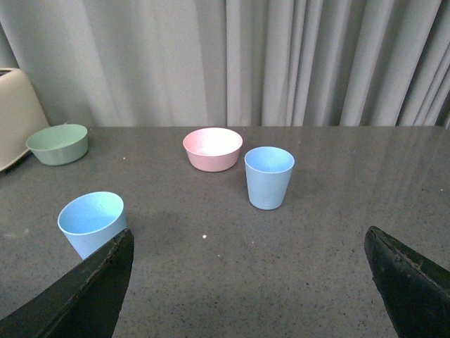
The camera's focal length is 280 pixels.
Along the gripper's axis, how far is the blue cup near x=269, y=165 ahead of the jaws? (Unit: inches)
13.6

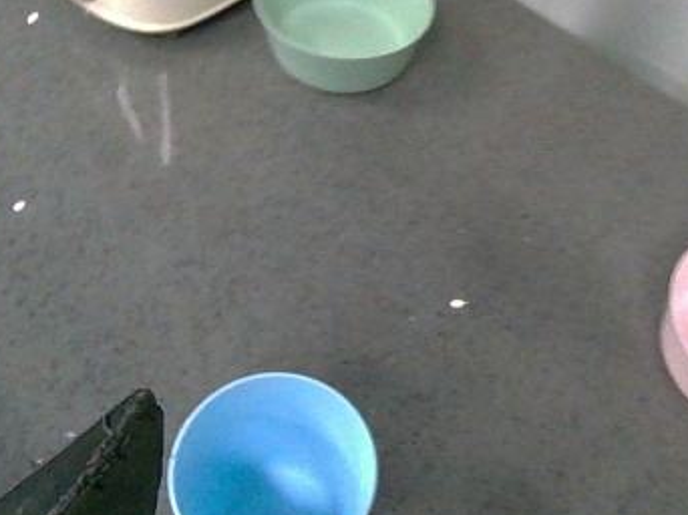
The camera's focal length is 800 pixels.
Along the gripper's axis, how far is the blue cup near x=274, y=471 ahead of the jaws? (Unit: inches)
7.2

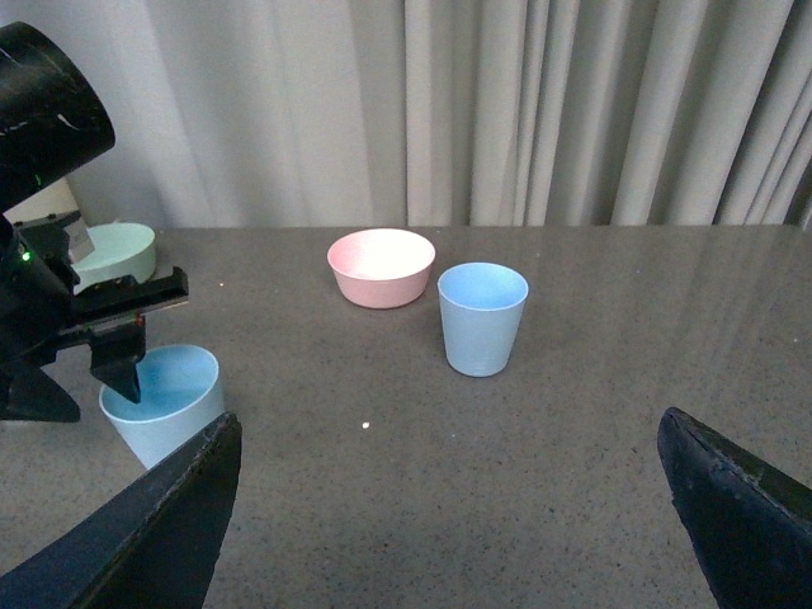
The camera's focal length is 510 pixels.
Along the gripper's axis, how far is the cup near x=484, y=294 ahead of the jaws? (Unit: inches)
13.6

